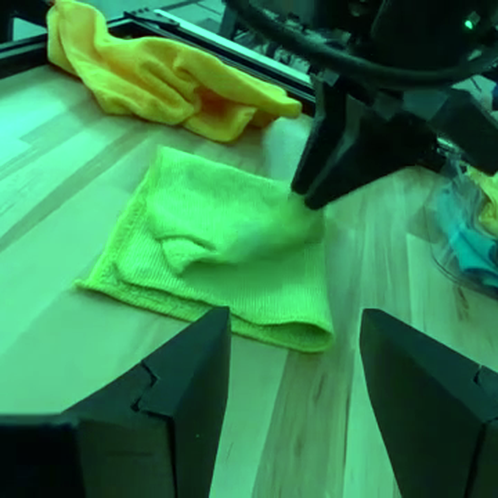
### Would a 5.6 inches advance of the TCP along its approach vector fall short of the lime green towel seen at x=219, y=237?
Yes

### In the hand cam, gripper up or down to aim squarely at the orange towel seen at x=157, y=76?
Up

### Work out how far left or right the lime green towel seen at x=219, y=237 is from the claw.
Left: 1.7 inches

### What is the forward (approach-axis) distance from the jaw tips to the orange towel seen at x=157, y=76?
14.3 inches

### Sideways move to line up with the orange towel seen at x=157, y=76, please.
Left: 4.4 inches

